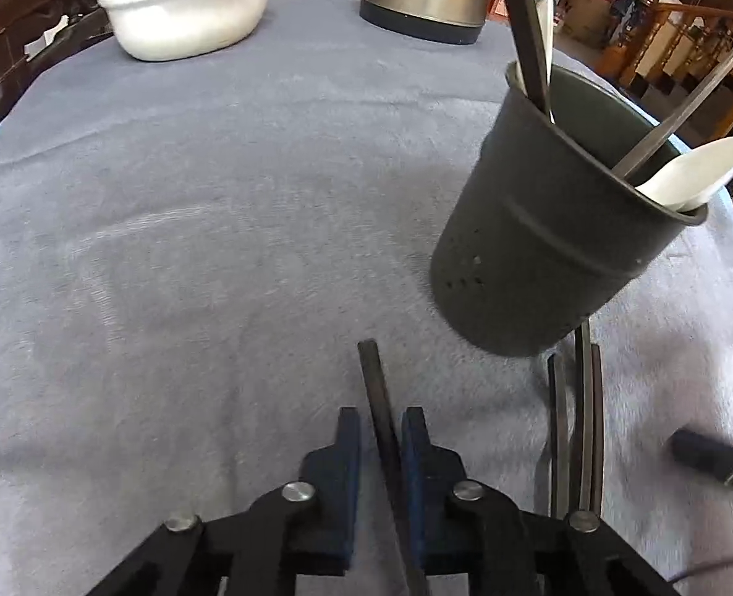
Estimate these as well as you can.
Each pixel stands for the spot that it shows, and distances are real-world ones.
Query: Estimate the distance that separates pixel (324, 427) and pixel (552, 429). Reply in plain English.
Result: About 3.7 inches.
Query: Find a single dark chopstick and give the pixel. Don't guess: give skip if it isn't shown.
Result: (374, 380)
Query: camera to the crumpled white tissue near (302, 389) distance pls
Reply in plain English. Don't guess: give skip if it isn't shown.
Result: skip
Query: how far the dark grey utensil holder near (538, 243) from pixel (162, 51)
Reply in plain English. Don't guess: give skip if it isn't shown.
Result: About 13.2 inches, straight-line.
